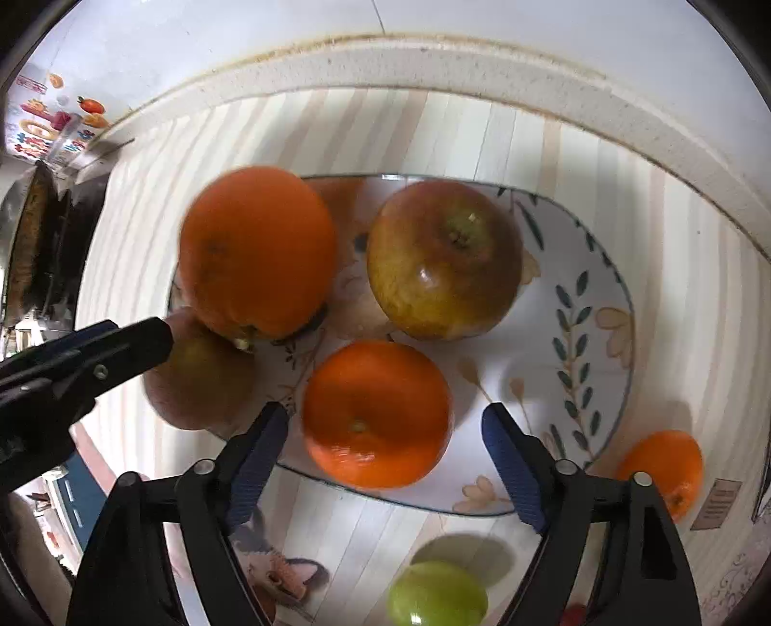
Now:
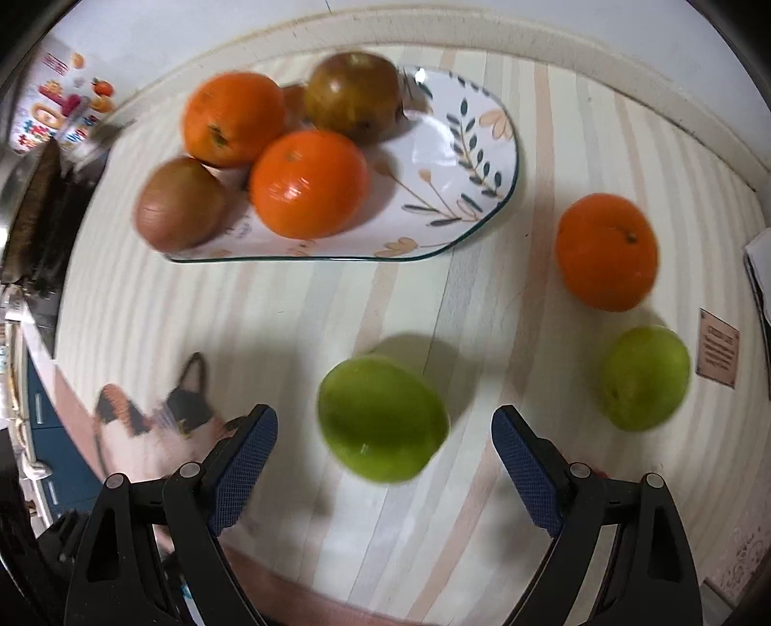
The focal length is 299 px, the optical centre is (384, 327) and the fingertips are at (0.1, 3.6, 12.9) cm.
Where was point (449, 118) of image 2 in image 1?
[559, 292]
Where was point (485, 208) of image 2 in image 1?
[570, 461]
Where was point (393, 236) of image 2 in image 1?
[471, 473]
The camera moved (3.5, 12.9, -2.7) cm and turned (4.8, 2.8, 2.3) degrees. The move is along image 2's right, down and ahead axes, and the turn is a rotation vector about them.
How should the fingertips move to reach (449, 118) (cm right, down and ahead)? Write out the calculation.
Same point in image 1: (559, 292)
Lens distortion: too large to triangulate
Depth by eye ≈ 15.9 cm
Right of the camera ≈ 4.3 cm
Down from the camera ≈ -13.8 cm
From the fingertips = (right, down, depth) − fingertips = (4.3, -13.8, 15.9) − (0.1, 3.6, 12.9) = (4.2, -17.4, 3.0) cm
Between the fingers? no
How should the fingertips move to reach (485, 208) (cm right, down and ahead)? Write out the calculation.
Same point in image 1: (570, 461)
Lens distortion: too large to triangulate
Depth by eye ≈ 13.5 cm
Right of the camera ≈ 5.0 cm
Down from the camera ≈ -5.9 cm
From the fingertips = (right, down, depth) − fingertips = (5.0, -5.9, 13.5) − (0.1, 3.6, 12.9) = (4.9, -9.5, 0.6) cm
Between the fingers? no
